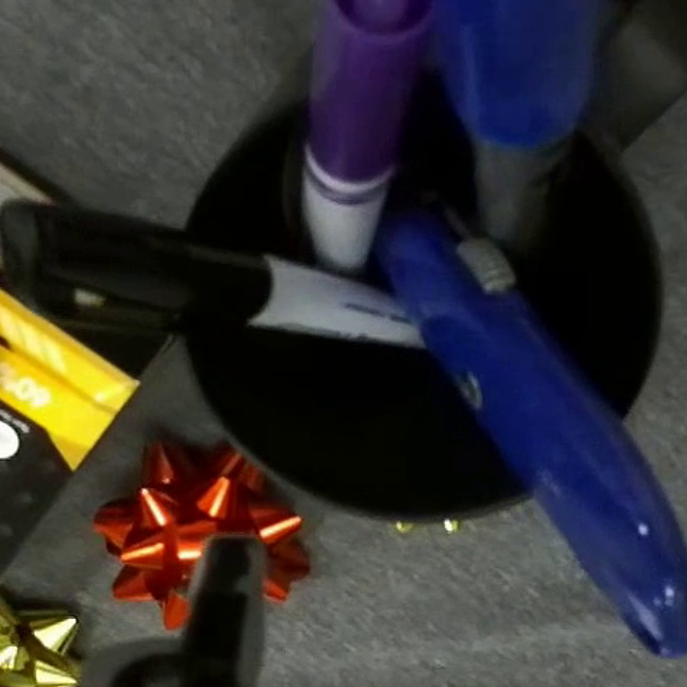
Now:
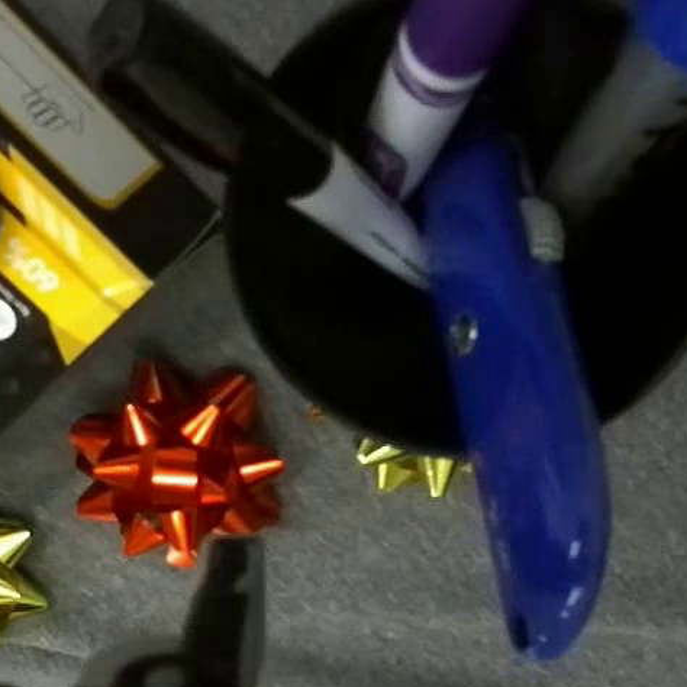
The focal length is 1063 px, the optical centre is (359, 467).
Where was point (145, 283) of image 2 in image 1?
[131, 384]
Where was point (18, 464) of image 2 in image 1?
[52, 556]
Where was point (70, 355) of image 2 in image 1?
[74, 461]
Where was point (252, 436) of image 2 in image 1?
[267, 499]
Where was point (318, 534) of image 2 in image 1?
[348, 577]
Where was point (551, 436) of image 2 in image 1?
moved
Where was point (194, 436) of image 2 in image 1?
[211, 509]
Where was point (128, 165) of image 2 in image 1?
hidden
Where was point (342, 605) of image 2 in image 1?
[386, 641]
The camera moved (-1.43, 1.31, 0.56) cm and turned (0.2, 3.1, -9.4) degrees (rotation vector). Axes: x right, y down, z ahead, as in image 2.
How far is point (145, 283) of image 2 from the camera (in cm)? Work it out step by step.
Same point in image 1: (131, 384)
Lens distortion: small
With the camera's turn undone = (131, 384) rotated by (-0.2, -3.1, 9.4) degrees = (87, 345)
Disparity in y = 345 - 283 = 62 px
Pixels from centre = 345 - 467 = -122 px
Depth = (focal length · move down - pixels from centre · move ahead) / disparity = (1063 · 1.31 - (-122) · 0.56) / 62 = (1392.53 - (-68.32)) / 62 = 1460.85 / 62 = 23.6 cm
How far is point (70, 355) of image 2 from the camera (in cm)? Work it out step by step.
Same point in image 1: (74, 461)
Lens distortion: small
With the camera's turn undone = (74, 461) rotated by (-0.2, -3.1, 9.4) degrees = (16, 413)
Disparity in y = 413 - 355 = 58 px
Pixels from centre = 413 - 467 = -54 px
Depth = (focal length · move down - pixels from centre · move ahead) / disparity = (1063 · 1.31 - (-54) · 0.56) / 58 = (1392.53 - (-30.24)) / 58 = 1422.77 / 58 = 24.5 cm
